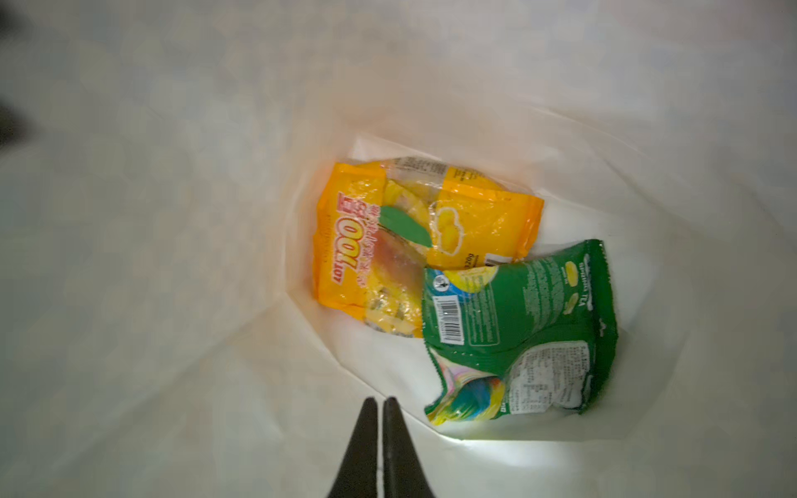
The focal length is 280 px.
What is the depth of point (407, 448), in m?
0.062
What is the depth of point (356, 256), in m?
0.244
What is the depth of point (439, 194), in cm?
21.1
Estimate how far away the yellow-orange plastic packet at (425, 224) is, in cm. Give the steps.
True size ≈ 14.1 cm
Opposite edges: (396, 334), (442, 162)
Apparent size = sqrt((442 - 396)^2 + (334 - 162)^2) = 178 px
Depth = focal length * true size / apparent size = 280 * 14.1 / 178 = 22.2 cm
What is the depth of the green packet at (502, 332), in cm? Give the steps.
True size ≈ 14.9 cm
Opposite edges: (424, 339), (615, 323)
Apparent size = sqrt((615 - 424)^2 + (339 - 323)^2) = 192 px
Depth = focal length * true size / apparent size = 280 * 14.9 / 192 = 21.7 cm
